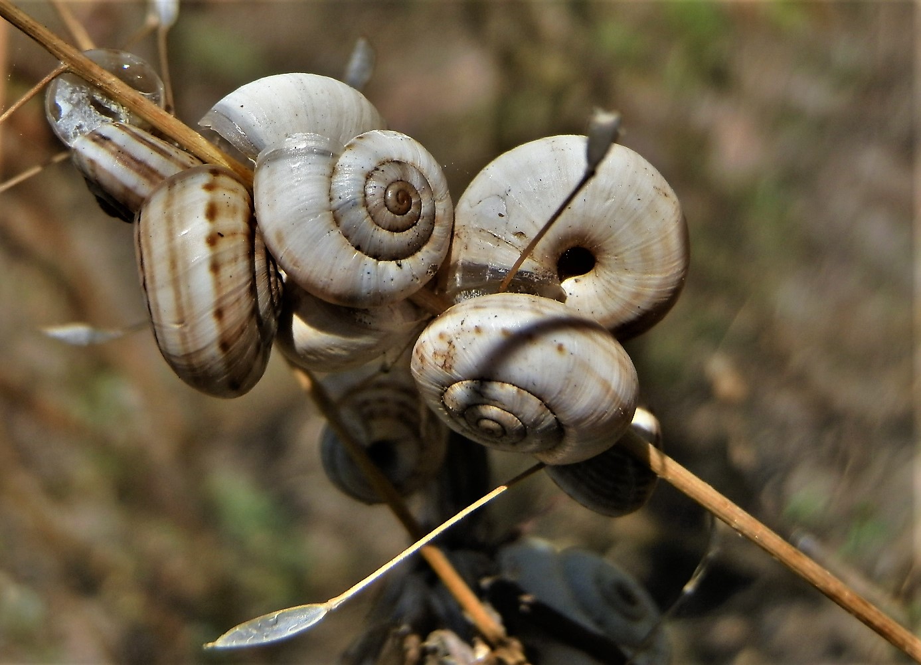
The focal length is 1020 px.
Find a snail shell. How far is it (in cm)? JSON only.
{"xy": [587, 237], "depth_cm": 6.3}
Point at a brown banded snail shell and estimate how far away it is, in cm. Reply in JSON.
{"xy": [208, 281], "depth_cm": 5.9}
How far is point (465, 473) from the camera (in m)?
0.089
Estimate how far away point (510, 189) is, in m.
0.062
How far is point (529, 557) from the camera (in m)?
0.091
